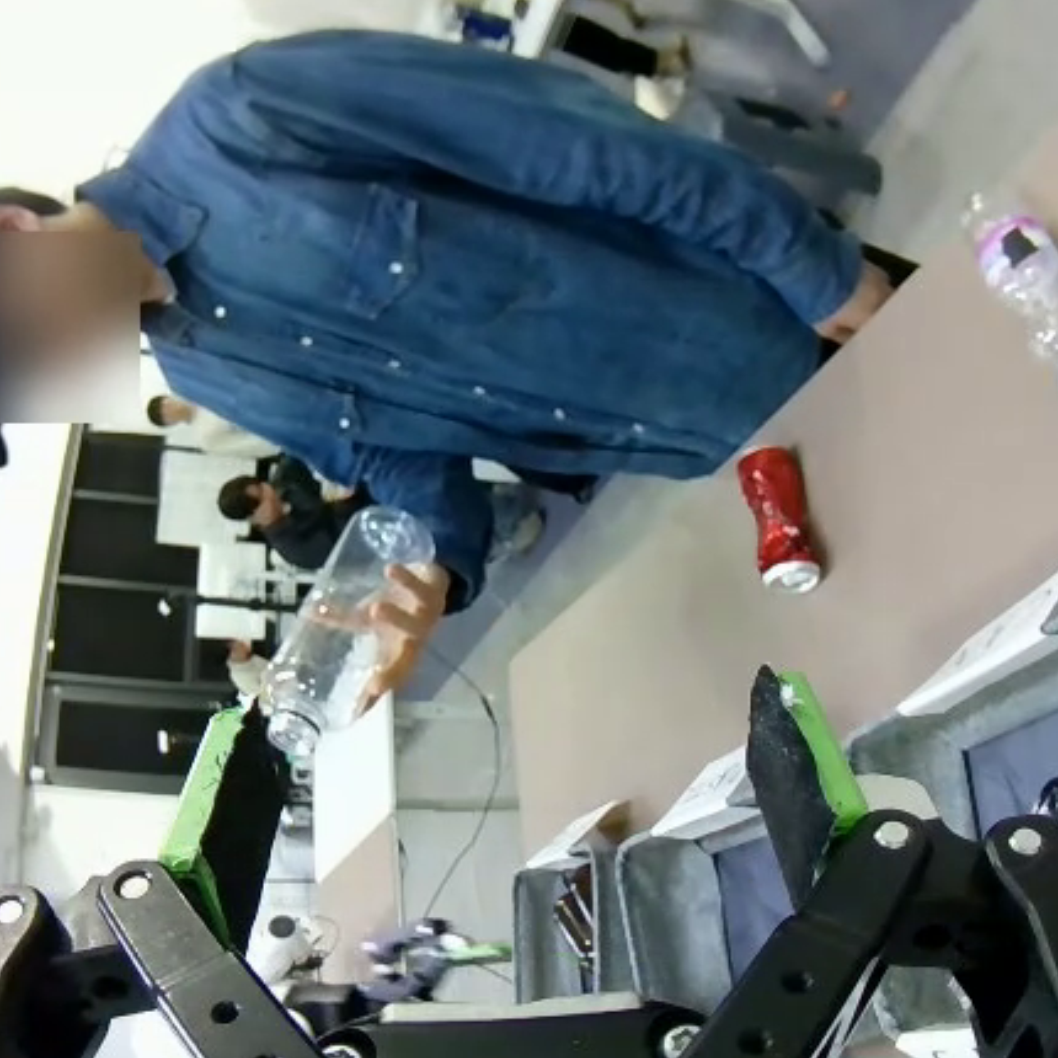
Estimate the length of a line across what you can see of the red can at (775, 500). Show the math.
True size ~ 13.3 cm
Edges: (764, 446), (795, 590)
Size in pixels = sqrt((795 - 764)**2 + (590 - 446)**2) = 147 px
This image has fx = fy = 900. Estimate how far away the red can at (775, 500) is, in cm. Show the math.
Depth = focal length * true size / size in pixels = 900 * 13.3 / 147 = 81.4 cm
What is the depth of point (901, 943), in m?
0.090
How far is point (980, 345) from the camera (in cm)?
59.1
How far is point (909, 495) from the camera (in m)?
0.654
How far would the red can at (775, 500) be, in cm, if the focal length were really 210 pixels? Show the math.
Depth = focal length * true size / size in pixels = 210 * 13.3 / 147 = 19.0 cm
